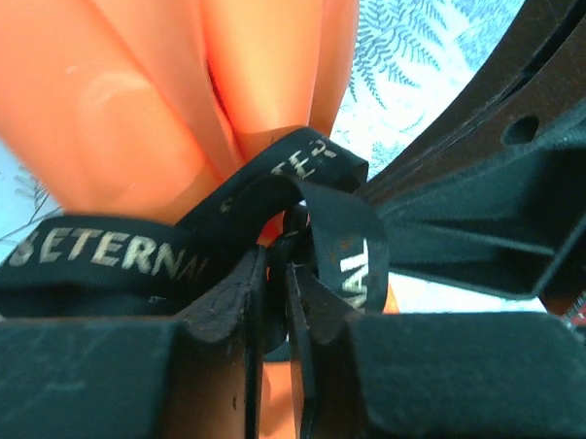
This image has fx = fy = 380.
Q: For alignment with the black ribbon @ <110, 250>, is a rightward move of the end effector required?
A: No
